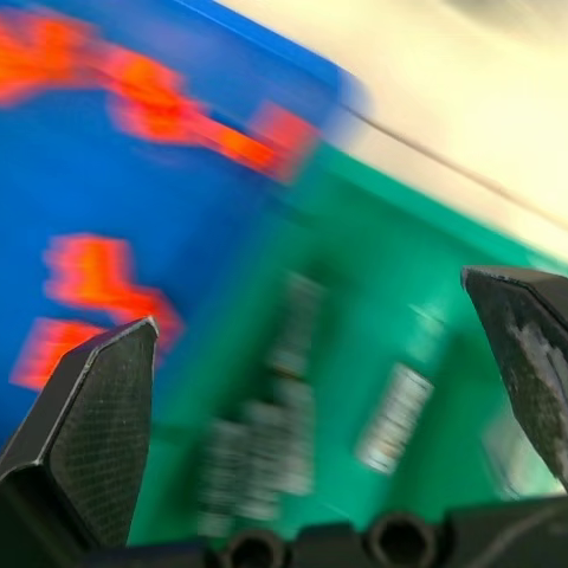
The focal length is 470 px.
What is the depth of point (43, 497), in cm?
6.2
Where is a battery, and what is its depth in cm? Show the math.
Pixel: (385, 440)
Edges: (371, 468), (415, 373)
Size in pixels = sqrt((415 - 371)^2 + (468 - 373)^2) = 105 px
Actual size ≈ 4.8 cm
Depth = focal length * actual size / size in pixels = 470 * 4.8 / 105 = 21.5 cm
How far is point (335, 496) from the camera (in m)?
0.205
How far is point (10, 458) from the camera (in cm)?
6.0
